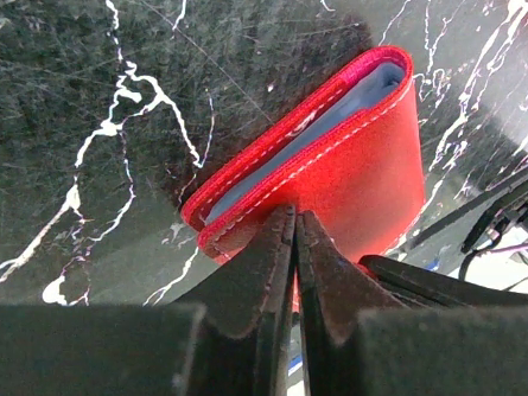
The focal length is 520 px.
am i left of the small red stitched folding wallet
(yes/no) Yes.
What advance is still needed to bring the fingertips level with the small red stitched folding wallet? 0.7 cm.
